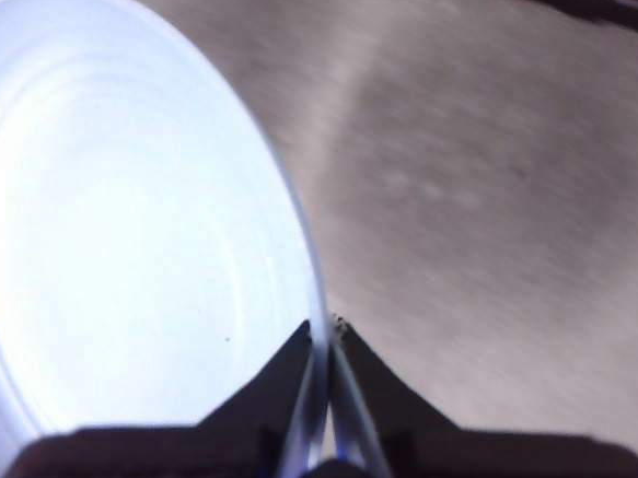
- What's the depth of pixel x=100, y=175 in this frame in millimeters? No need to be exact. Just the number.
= 177
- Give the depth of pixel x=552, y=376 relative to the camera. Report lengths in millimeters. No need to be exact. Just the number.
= 304
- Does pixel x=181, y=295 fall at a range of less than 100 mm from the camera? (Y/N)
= N
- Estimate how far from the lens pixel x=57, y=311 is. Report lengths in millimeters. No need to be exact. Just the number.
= 199
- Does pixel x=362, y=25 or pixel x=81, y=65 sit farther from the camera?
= pixel x=362, y=25
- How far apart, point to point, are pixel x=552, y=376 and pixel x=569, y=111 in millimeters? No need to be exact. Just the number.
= 166
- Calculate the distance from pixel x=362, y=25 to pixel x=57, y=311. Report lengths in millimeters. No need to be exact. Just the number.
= 286
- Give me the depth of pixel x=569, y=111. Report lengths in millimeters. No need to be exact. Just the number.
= 307
